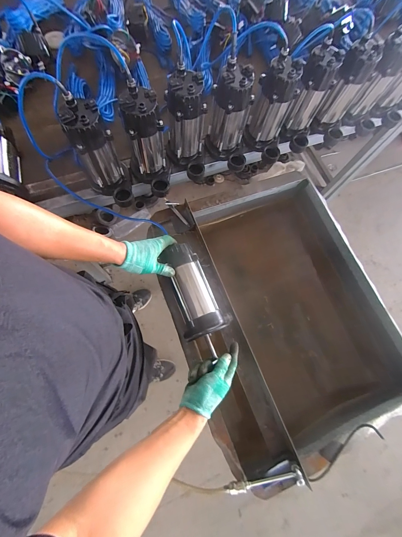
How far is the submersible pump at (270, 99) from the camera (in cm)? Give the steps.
Edges: (296, 59), (264, 164)
Actual span ≈ 32.9 cm
Span in the image = √((296 - 264)² + (164 - 59)²) = 110 px
Focal length ≈ 230 px
Depth = focal length × actual span / span in the image = 230 × 32.9 / 110 = 68.8 cm
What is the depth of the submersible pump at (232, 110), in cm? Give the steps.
Edges: (241, 64), (217, 160)
Actual span ≈ 28.7 cm
Span in the image = √((241 - 217)² + (160 - 64)²) = 99 px
Depth = focal length × actual span / span in the image = 230 × 28.7 / 99 = 66.7 cm
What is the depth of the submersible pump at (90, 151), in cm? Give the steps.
Edges: (69, 94), (118, 189)
Actual span ≈ 28.1 cm
Span in the image = √((118 - 69)² + (189 - 94)²) = 107 px
Depth = focal length × actual span / span in the image = 230 × 28.1 / 107 = 60.4 cm
